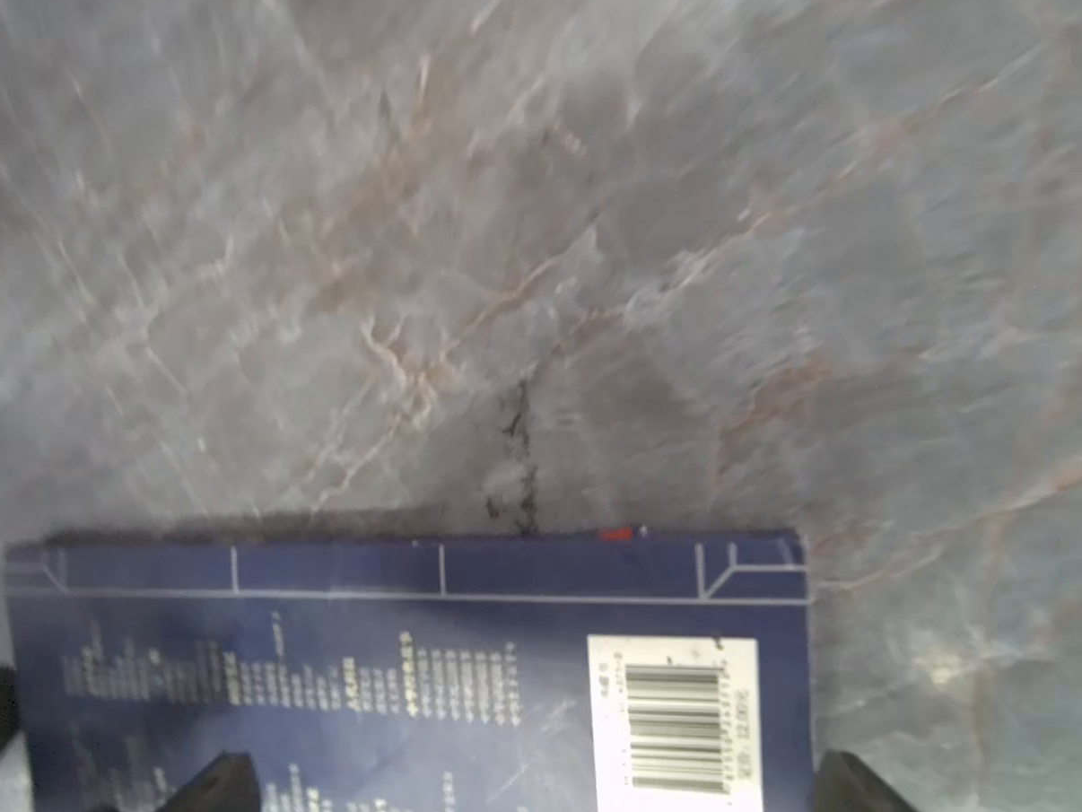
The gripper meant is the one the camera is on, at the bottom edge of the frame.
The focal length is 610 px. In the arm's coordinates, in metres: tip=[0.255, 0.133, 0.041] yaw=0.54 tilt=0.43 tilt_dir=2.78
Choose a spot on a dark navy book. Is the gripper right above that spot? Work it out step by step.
Dark navy book: at (520, 721)
Going straight down, the gripper lands at: (556, 709)
Offset right in the picture ≈ -0.007 m
Offset up in the picture ≈ -0.003 m
Picture right, in the arm's axes = (cos(yaw), sin(yaw)) = (cos(0.54), sin(0.54)) = (0.858, 0.514)
Picture up, in the arm's axes = (-sin(yaw), cos(yaw)) = (-0.514, 0.858)
Move = offset right × picture right + offset up × picture up = -0.007 × (0.858, 0.514) + (-0.003) × (-0.514, 0.858) = (-0.004, -0.006) m
Goal = tip + move = (0.255, 0.133) + (-0.004, -0.006) = (0.251, 0.127) m
Distance to move = √((-0.004)² + (-0.006)²) = 0.007 m
Lined up (within 0.02 m)? 0.007 < 0.02, so yes
